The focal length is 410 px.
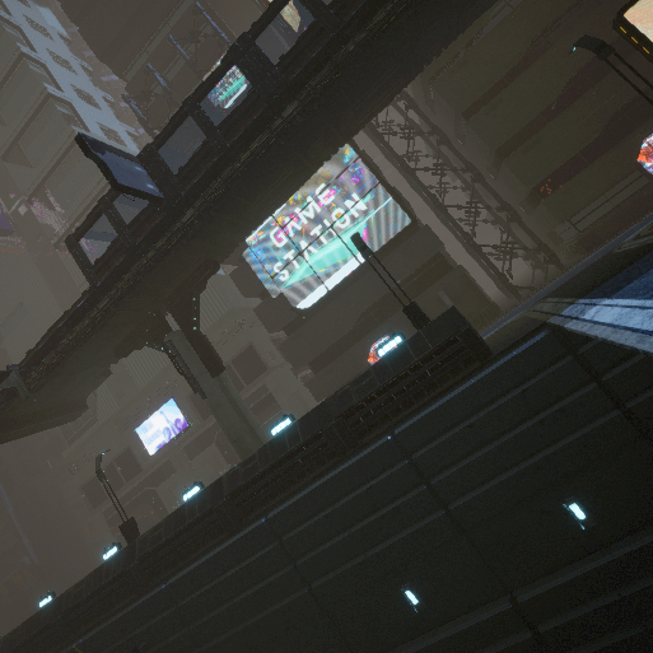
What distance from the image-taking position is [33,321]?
4000 cm

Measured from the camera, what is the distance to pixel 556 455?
12.5 metres

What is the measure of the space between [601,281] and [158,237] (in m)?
16.5

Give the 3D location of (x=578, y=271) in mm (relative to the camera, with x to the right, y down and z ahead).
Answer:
(10759, -2399, 17739)

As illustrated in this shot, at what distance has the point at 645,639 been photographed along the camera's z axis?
12153mm

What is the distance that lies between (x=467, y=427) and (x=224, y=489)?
33.9 ft

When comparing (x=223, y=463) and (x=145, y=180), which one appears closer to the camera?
(x=145, y=180)

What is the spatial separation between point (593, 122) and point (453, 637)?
23.3 metres

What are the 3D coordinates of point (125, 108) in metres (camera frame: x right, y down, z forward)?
(-31.69, -34.34, 61.02)

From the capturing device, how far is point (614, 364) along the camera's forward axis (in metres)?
11.9

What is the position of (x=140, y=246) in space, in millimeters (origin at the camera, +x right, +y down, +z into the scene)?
(-8043, -3497, 17126)

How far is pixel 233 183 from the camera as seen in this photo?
53.2ft

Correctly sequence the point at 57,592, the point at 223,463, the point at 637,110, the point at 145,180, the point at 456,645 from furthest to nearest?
1. the point at 57,592
2. the point at 223,463
3. the point at 637,110
4. the point at 145,180
5. the point at 456,645

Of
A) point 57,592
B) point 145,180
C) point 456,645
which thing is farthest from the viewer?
point 57,592

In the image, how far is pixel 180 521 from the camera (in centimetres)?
1792

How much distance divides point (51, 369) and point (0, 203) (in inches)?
1275

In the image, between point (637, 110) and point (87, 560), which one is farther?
point (87, 560)

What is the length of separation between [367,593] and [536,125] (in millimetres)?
24161

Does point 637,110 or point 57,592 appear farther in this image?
point 57,592

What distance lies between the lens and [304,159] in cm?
1797

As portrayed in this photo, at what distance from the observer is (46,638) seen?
20.9 meters

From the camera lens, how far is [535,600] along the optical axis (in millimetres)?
12960

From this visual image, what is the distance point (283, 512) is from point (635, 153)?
76.2ft
